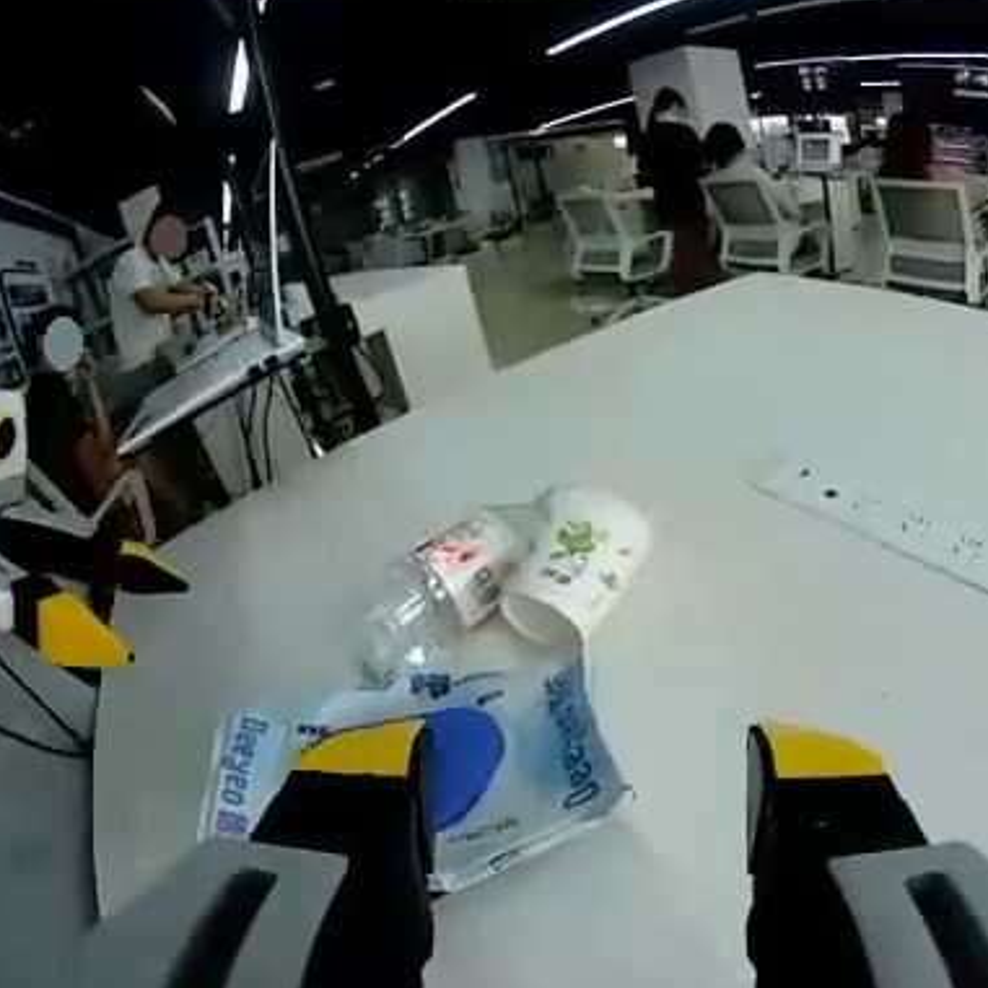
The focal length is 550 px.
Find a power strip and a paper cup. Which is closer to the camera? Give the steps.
Power strip: pixel (794, 481), depth: about 39.5 cm
Paper cup: pixel (592, 540), depth: about 30.1 cm
Comparison: 30.1 < 39.5
Closer to the camera: paper cup
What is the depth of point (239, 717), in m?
0.245
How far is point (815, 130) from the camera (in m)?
2.612
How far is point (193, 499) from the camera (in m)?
1.675
